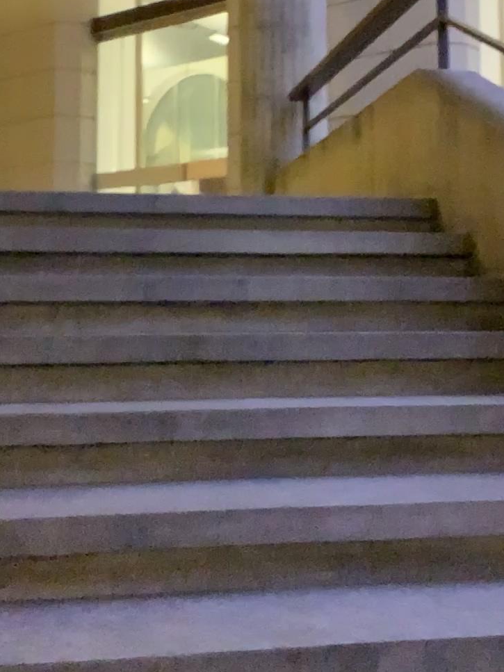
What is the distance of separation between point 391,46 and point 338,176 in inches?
23.4

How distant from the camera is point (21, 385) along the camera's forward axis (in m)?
2.59

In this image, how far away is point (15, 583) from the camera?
2.01 m

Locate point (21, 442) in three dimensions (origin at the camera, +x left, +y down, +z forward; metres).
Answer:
(0.48, 0.22, 2.38)

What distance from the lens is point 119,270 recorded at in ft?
10.3

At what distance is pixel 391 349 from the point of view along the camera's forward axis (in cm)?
286

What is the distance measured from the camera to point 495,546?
2210mm

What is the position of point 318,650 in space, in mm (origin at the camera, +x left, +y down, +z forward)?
(-102, 480, 1785)

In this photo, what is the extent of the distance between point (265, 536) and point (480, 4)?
2465 mm

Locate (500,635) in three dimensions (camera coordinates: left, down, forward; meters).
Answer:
(-0.40, 0.47, 1.85)

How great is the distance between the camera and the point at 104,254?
3.21 metres

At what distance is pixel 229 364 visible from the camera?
9.09ft

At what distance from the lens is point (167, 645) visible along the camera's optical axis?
1733 millimetres

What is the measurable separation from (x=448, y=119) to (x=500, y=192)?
0.47 meters

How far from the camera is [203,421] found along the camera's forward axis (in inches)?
99.2
